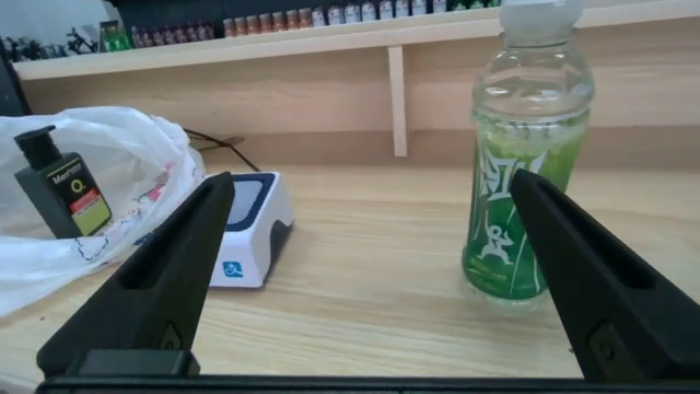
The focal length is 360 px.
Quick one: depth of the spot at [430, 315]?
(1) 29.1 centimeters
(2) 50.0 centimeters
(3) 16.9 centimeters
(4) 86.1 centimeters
1
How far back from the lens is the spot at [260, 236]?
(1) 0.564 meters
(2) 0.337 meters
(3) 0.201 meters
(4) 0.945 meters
2
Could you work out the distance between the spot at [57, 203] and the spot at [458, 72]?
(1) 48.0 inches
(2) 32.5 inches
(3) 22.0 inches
3
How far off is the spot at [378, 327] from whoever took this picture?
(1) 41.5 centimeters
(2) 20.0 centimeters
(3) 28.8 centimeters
3
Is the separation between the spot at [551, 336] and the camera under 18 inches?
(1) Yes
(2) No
1
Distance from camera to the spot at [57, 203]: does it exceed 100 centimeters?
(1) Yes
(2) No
2
